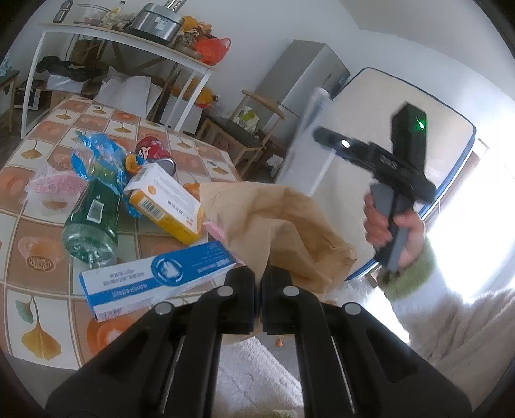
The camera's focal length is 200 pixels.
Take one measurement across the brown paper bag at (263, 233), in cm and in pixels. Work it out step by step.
Actual size ≈ 6.5 cm
Edge pixels: (236, 257), (308, 196)
Size in the image = sqrt((308 - 236)^2 + (257 - 196)^2) = 94 px
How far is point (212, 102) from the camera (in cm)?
189.0
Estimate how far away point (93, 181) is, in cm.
17.7
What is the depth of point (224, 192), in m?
0.139
